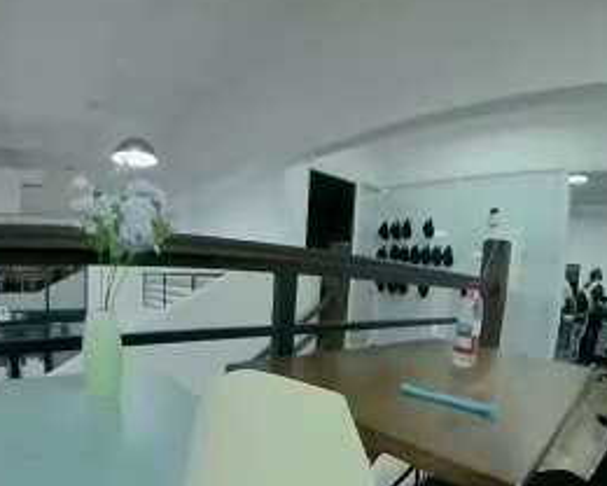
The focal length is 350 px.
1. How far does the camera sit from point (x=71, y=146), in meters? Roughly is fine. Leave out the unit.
4.58
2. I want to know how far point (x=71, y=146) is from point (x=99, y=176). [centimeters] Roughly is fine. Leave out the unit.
84
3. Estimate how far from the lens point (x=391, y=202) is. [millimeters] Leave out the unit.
4821
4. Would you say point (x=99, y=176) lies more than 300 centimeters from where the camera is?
yes
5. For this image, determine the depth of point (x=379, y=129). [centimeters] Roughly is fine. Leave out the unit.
274
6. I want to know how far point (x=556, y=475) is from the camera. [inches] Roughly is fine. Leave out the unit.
29
